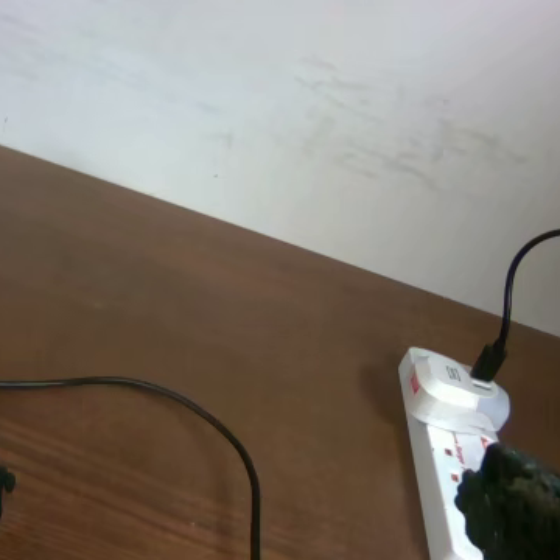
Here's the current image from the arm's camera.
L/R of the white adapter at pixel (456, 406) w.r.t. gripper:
right
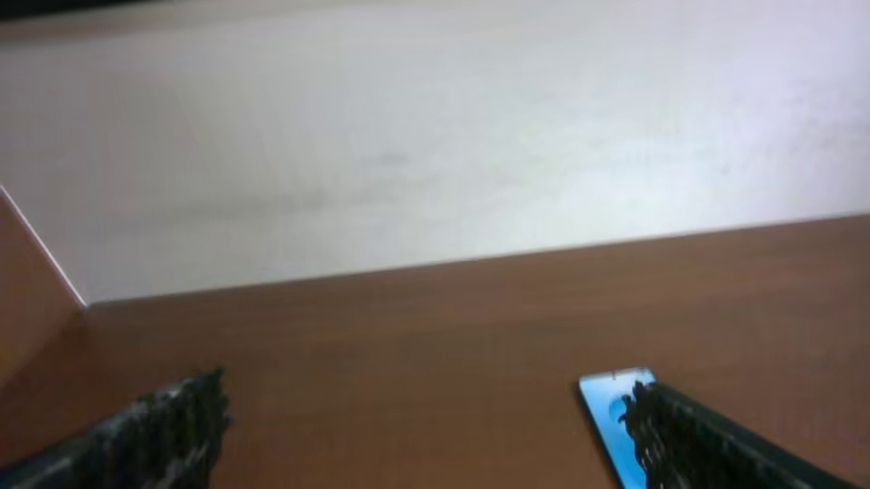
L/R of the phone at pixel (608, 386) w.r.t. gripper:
right
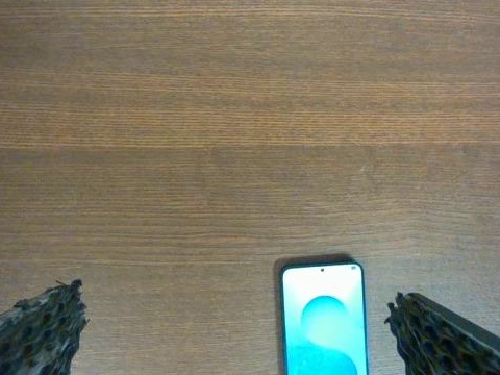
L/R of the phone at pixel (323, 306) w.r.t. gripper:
right
